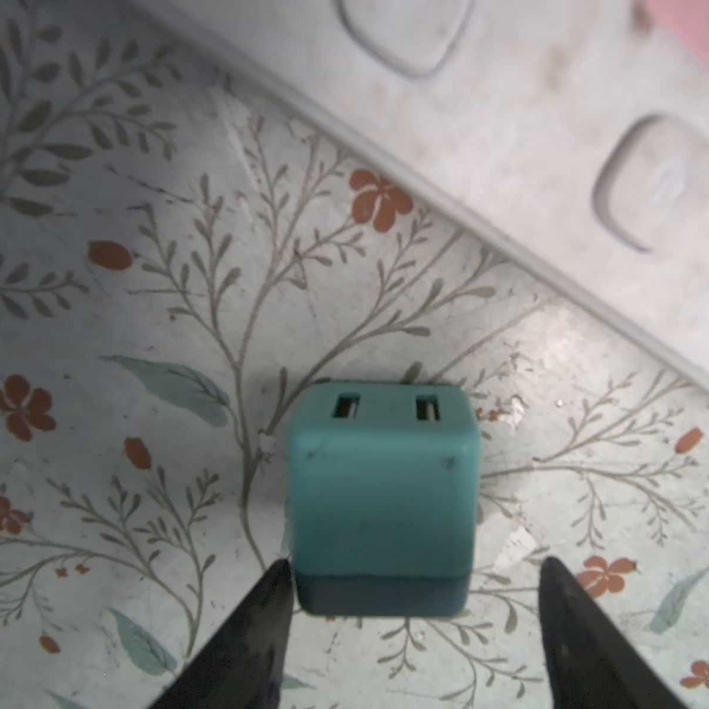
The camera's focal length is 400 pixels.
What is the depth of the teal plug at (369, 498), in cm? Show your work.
Actual span ~ 3.8 cm
Edge pixels: (290, 497), (477, 500)
Span in the image = sqrt((477 - 290)**2 + (500 - 497)**2) = 187 px
Depth = focal length * actual span / span in the image = 400 * 3.8 / 187 = 8.1 cm
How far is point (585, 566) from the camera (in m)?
0.123
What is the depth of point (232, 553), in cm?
11.9
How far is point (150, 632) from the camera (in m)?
0.130
